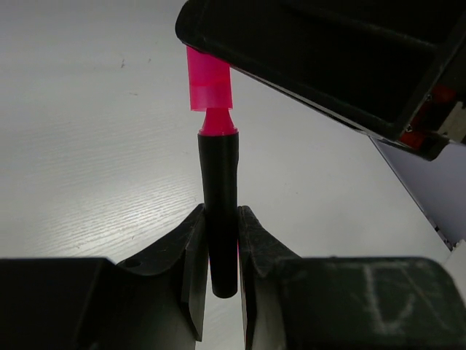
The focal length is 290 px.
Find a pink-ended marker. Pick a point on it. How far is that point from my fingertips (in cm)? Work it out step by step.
Where the fingertips would meet: at (223, 210), depth ≈ 14.9 cm
Pink-ended marker: at (209, 73), depth ≈ 10.7 cm
Ahead = object depth − fingertip depth = 10.7 − 14.9 = -4.2 cm
Right of the fingertips ≈ -0.4 cm
Down from the fingertips ≈ -5.6 cm
Straight-line distance = √(ahead² + right² + down²) = √((-4.2)² + (-0.4)² + (-5.6)²) = 7.0 cm
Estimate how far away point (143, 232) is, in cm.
30.3
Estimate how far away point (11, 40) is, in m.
0.337
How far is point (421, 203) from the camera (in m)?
0.632
